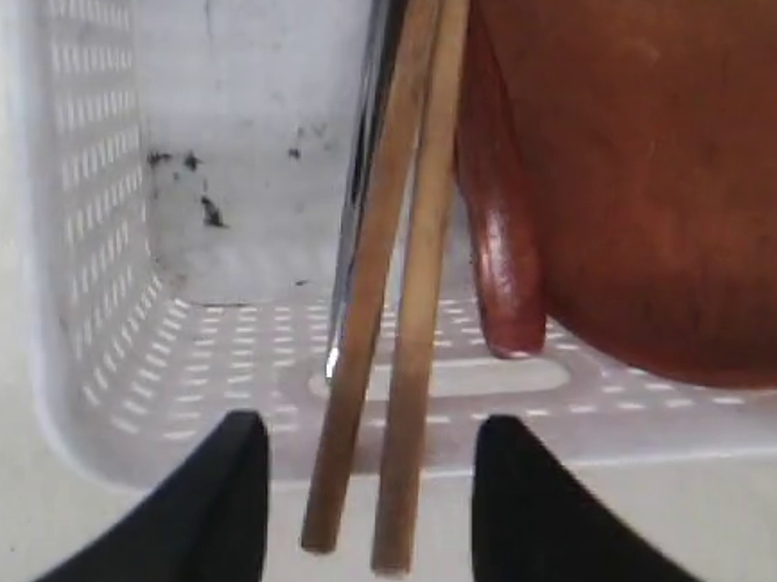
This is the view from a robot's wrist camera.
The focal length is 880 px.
[INFO] alignment offset from the gripper's centerline to the basket at (185,15): Left: 4.0 cm; up: 5.2 cm.
[INFO] the basket at (185,15) depth value: 22.5 cm.
